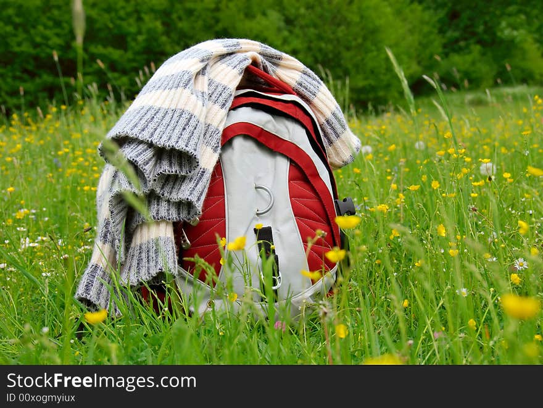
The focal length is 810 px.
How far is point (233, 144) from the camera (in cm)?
159.1
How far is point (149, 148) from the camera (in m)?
1.492
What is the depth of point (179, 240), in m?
1.577
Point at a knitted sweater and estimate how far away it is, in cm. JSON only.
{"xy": [184, 157], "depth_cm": 153.3}
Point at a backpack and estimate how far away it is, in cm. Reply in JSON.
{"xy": [265, 210], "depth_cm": 155.1}
